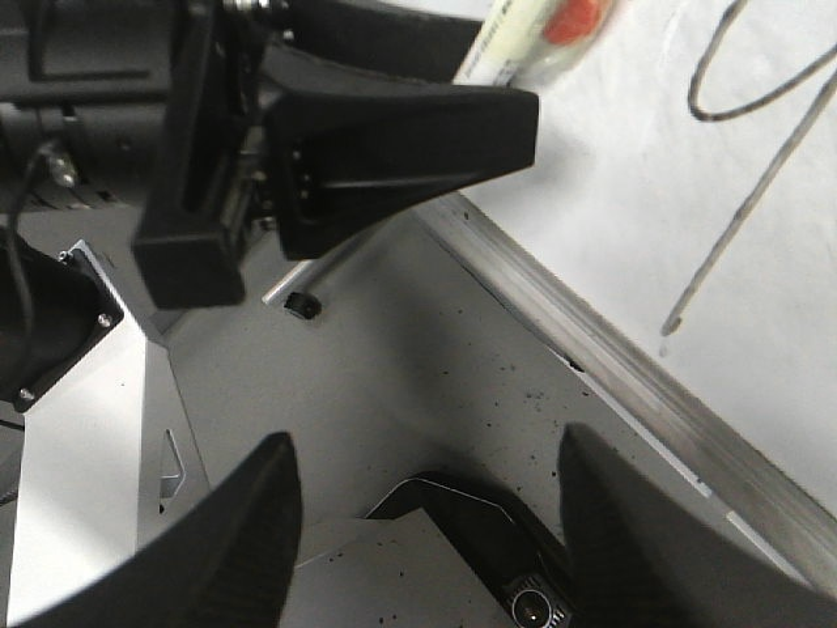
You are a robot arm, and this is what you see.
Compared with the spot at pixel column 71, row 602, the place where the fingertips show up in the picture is higher.
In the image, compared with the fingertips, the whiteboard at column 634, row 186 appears higher.
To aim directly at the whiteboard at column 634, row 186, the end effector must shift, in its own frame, up.
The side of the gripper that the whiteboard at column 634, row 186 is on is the right.
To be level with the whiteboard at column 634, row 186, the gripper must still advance 92 mm.
